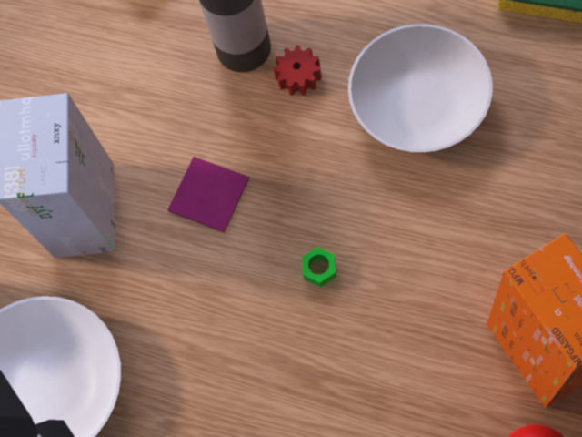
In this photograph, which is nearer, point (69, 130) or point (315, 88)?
point (69, 130)

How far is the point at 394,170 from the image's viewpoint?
1.06m

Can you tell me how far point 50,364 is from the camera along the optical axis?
101.6 centimetres

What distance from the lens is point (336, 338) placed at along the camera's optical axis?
1002 mm

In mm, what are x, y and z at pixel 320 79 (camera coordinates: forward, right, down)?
(1100, 31, -147)

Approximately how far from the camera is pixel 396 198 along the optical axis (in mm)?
1046

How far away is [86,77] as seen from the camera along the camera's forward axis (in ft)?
3.70

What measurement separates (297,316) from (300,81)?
0.25 m

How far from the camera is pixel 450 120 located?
3.494 ft

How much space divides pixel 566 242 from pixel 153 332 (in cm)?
41.5

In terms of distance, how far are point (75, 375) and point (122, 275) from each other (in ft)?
0.36

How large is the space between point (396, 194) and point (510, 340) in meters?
0.20

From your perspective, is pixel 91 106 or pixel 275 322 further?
pixel 91 106

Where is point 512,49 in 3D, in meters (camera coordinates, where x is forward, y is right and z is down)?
(1.091, 0.233, -0.178)

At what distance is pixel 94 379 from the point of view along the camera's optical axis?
100.5 cm

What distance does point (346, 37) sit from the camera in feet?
3.66

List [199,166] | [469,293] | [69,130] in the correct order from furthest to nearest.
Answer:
[199,166] > [469,293] > [69,130]
